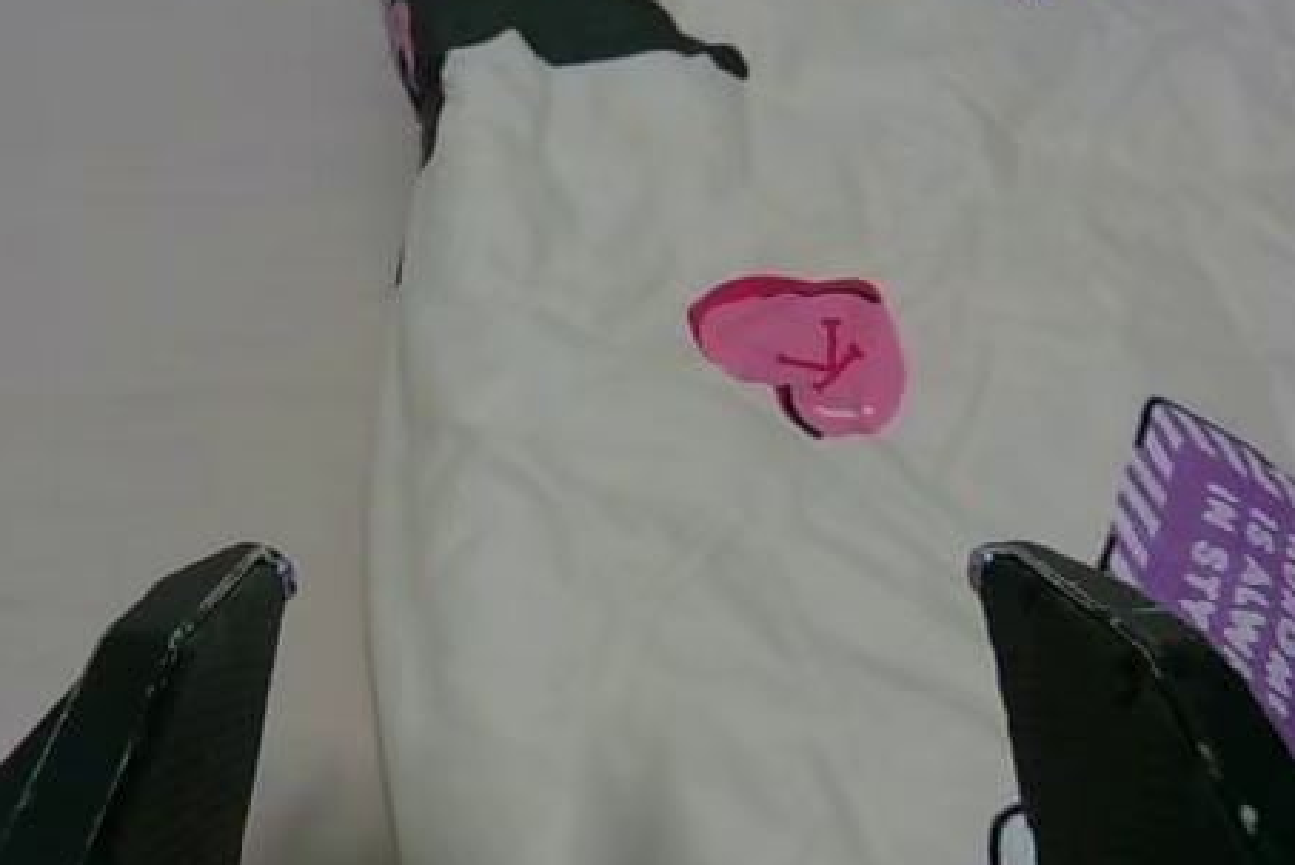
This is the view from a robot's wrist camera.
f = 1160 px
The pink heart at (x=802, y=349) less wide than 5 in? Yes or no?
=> yes
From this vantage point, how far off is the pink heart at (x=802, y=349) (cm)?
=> 37.0 cm
